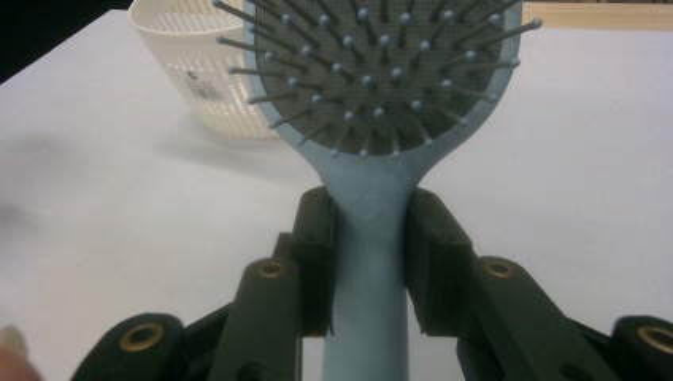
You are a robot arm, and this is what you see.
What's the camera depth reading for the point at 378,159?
88mm
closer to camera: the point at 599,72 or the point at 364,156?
the point at 364,156
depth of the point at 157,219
262mm
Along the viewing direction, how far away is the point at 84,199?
290mm
